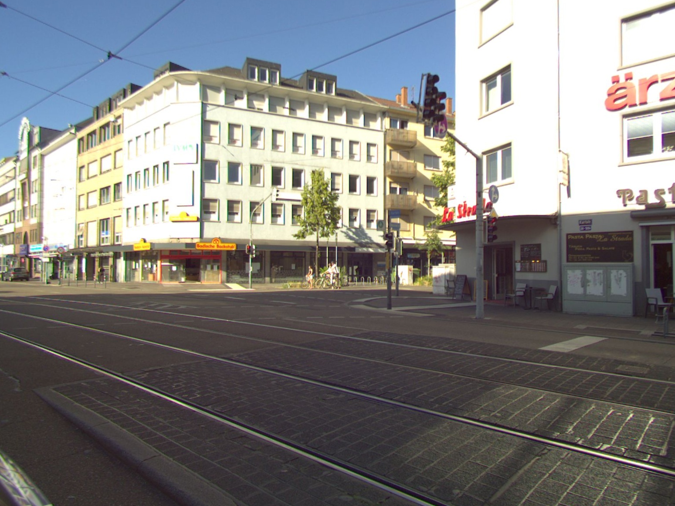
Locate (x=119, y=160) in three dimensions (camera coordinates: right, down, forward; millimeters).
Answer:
(-21230, -8820, 43123)

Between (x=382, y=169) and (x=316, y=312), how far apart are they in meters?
28.4

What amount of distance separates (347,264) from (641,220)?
27.8m

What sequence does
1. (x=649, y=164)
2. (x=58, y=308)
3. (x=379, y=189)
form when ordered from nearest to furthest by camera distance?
1. (x=649, y=164)
2. (x=58, y=308)
3. (x=379, y=189)

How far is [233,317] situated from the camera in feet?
41.5

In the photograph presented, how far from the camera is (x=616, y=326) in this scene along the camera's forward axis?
37.1ft

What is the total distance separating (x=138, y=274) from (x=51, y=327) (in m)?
30.3

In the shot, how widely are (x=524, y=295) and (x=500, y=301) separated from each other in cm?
156

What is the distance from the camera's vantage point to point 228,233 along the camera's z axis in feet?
116

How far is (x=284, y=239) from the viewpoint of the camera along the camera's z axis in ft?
122

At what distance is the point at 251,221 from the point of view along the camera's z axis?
36.4 metres

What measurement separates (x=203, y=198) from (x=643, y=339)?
31.3 m

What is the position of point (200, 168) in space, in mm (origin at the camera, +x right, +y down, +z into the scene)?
(-10793, -6502, 34677)

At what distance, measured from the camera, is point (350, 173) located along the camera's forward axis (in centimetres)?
3985

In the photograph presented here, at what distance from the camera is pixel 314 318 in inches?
499

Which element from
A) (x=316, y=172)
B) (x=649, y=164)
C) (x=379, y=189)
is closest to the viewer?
(x=649, y=164)

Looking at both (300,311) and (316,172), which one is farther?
(316,172)

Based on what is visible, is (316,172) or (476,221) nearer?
(476,221)

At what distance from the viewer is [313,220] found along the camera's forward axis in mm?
33759

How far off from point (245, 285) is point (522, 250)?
23956mm

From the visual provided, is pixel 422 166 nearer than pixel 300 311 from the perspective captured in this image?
No

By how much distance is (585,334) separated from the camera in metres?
10.5

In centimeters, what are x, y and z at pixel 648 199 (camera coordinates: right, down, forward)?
(959, -161, 1307)
